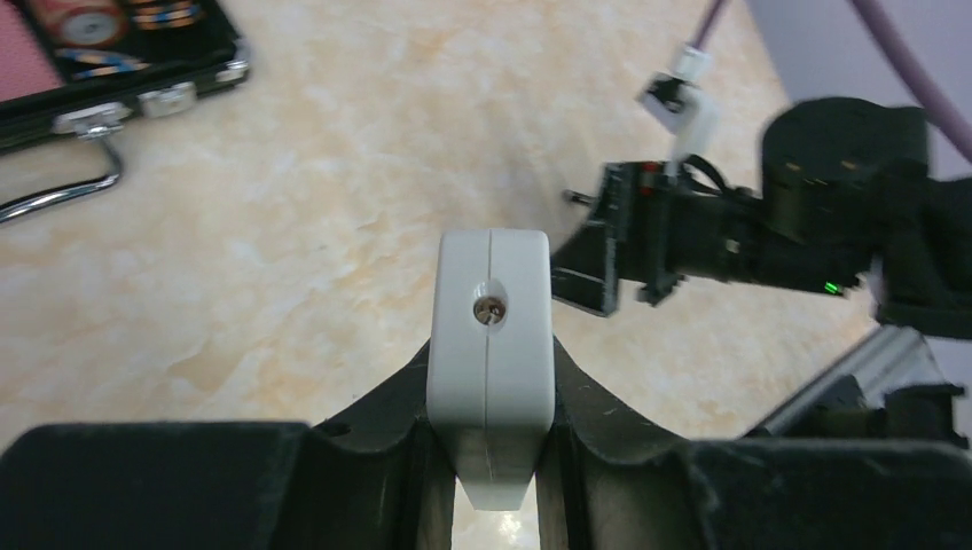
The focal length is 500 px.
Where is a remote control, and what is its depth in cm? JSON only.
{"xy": [490, 332], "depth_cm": 8.3}
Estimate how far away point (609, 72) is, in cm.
53.9
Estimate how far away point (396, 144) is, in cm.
40.0
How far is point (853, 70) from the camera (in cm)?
67.7
